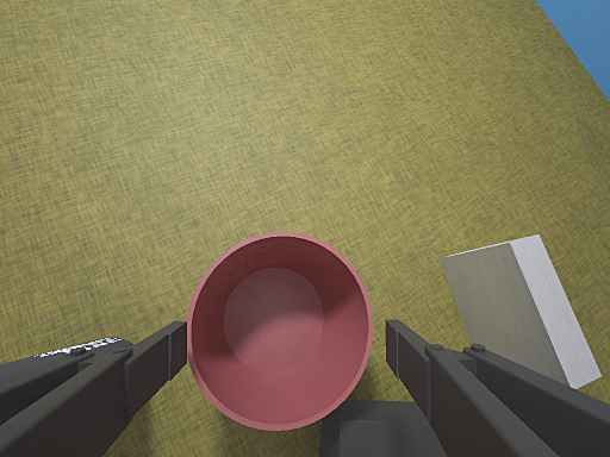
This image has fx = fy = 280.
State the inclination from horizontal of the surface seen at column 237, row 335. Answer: 0 degrees
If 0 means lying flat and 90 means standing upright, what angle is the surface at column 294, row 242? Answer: 86 degrees
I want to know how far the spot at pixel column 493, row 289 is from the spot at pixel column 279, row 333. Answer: 6.9 in
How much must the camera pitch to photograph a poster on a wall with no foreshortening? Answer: 71 degrees
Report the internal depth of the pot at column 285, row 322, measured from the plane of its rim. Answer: 2.5 in
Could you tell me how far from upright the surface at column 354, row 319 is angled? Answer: 6 degrees
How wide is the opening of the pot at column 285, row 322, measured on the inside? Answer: 4.3 in
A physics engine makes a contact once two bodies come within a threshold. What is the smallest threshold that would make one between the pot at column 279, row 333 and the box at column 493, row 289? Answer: 4.4 in
